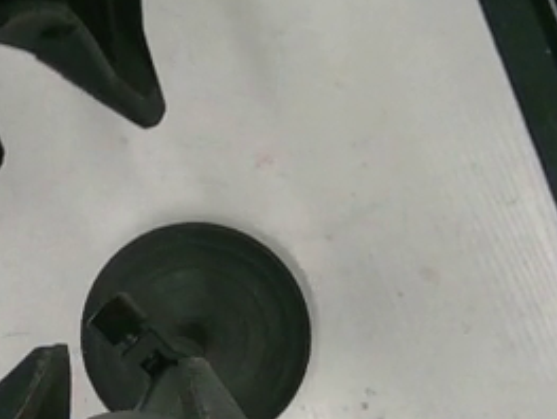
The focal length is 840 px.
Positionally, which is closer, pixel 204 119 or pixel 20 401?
pixel 20 401

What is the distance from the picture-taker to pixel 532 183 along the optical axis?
0.43 m

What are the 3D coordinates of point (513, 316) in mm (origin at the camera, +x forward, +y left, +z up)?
(429, -114, -54)

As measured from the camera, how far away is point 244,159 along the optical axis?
44.6 cm

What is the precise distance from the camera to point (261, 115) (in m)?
0.45

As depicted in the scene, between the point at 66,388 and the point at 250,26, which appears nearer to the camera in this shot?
the point at 66,388

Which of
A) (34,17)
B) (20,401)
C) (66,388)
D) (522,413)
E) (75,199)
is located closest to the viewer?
(20,401)

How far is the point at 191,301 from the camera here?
1.415 ft

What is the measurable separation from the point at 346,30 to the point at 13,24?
0.28 metres

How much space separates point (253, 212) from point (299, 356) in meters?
0.08

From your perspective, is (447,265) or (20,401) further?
(447,265)

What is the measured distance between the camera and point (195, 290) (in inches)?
16.99

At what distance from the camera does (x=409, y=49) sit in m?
0.44

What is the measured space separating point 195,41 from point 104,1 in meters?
0.22

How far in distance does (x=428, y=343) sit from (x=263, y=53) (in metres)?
0.17

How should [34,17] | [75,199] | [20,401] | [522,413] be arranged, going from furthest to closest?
[75,199] → [522,413] → [34,17] → [20,401]

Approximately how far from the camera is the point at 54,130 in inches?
17.99

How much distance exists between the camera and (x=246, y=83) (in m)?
0.45

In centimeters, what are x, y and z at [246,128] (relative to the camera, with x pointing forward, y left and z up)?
(44.7, 1.8, 4.2)

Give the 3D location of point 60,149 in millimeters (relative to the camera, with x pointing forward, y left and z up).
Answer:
(456, 121, 34)

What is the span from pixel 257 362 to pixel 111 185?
0.12 metres

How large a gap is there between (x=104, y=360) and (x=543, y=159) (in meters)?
0.24

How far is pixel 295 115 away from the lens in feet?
1.46
